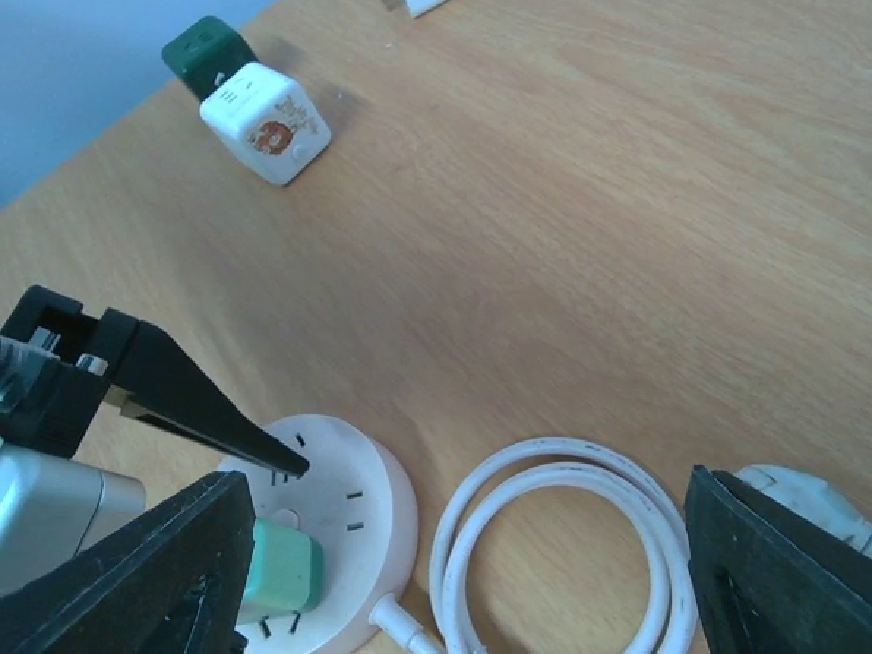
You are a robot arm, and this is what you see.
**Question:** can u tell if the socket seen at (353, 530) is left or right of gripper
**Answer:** With respect to the fingers, the socket seen at (353, 530) is located on the left.

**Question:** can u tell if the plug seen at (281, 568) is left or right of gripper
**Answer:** With respect to the fingers, the plug seen at (281, 568) is located on the left.

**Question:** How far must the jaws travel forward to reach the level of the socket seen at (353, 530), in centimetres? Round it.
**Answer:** Looking down the gripper's axis, the fingertips are behind the socket seen at (353, 530) by 10 cm.

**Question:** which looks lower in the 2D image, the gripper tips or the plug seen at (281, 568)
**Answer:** In the 2D image, the plug seen at (281, 568) appears lower than the gripper tips.

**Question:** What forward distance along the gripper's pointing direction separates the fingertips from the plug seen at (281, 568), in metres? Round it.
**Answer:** The gripper's remaining advance to be level with the plug seen at (281, 568) is 0.07 m.

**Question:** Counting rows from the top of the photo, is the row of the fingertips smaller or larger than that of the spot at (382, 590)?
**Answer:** The row number is smaller for the fingertips.

